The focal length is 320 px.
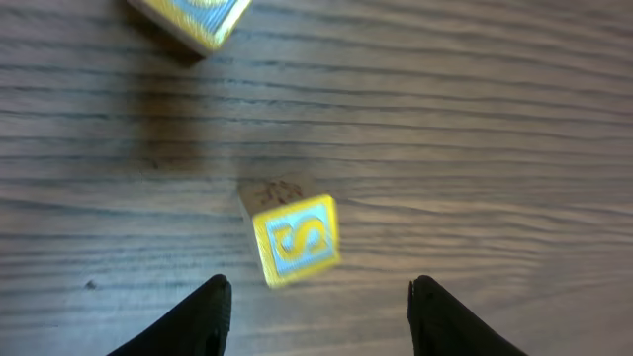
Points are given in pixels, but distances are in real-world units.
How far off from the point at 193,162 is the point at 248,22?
56 millimetres

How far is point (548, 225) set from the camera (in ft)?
0.74

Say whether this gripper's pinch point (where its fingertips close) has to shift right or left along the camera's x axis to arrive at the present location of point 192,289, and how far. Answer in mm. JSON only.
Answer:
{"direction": "left", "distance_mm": 53}

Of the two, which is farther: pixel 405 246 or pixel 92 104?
pixel 405 246

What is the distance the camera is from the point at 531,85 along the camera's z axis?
0.590ft

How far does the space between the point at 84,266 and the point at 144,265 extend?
0.066 ft

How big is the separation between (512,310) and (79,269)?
27.1 cm

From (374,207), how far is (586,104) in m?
0.16

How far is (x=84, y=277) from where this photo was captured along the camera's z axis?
0.391ft

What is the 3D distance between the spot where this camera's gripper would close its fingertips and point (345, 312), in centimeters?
9.0

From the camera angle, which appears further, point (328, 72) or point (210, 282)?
point (328, 72)

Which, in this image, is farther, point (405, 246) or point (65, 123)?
point (405, 246)

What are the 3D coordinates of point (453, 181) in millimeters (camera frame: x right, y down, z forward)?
(75, 1, 177)

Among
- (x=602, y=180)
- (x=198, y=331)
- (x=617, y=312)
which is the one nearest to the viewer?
(x=198, y=331)

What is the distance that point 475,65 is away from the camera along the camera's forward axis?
0.527 ft

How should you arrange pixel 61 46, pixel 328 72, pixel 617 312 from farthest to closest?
1. pixel 617 312
2. pixel 328 72
3. pixel 61 46

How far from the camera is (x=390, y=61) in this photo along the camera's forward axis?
14.2cm

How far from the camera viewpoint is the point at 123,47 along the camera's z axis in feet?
0.34

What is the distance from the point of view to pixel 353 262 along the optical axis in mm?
167

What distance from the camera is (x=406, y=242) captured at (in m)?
0.18

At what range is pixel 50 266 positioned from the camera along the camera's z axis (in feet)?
0.37

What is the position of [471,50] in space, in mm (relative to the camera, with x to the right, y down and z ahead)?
(76, -63, 157)

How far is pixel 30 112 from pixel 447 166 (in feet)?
0.58

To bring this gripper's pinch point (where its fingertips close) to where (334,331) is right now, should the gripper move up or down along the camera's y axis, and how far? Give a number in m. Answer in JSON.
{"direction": "down", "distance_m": 0.050}

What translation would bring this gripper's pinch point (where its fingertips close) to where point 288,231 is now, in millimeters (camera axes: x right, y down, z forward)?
(-9, -15, 16)

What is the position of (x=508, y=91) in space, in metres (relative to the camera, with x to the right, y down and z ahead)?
(0.105, -0.048, 0.174)

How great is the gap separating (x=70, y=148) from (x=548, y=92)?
23.6cm
